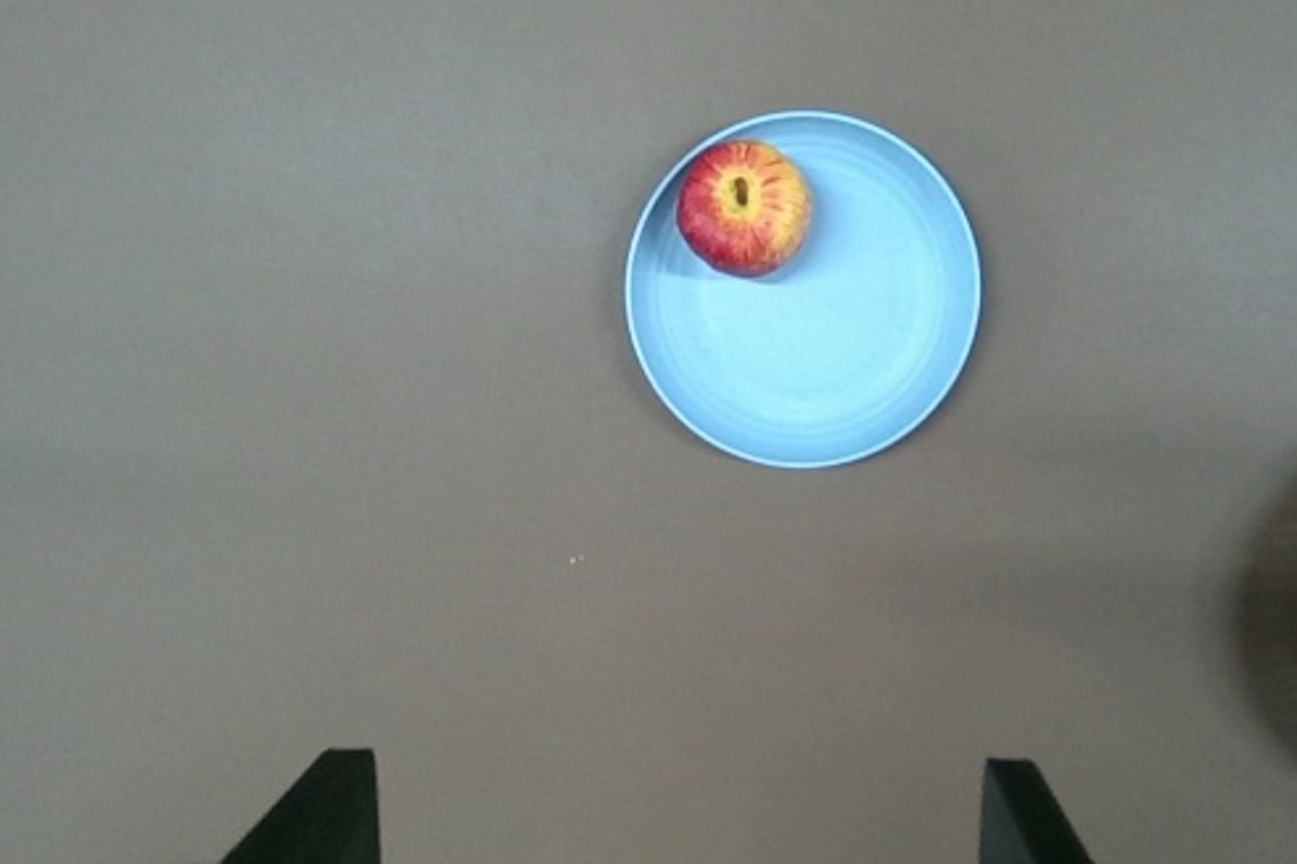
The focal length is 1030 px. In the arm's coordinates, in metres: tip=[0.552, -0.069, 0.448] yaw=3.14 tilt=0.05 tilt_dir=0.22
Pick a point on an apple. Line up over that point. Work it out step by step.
Apple: pixel (746, 202)
Spot straight below the gripper: (765, 465)
Error right in the picture: about -0.006 m
Error up in the picture: about 0.145 m
Picture right, in the arm's axes = (cos(yaw), sin(yaw)) = (cos(3.14), sin(3.14)) = (-1.000, 0.002)
Picture up, in the arm's axes = (-sin(yaw), cos(yaw)) = (-0.002, -1.000)
Move = error right * picture right + error up * picture up = -0.006 * (-1.000, 0.002) + 0.145 * (-0.002, -1.000) = (0.006, -0.145) m
New position = tip + move = (0.552, -0.069) + (0.006, -0.145) = (0.558, -0.214) m
Distance to move = sqrt(0.006^2 + (-0.145)^2) = 0.145 m
Lined up before the move (within 0.02 m)? 0.145 >= 0.02, so no
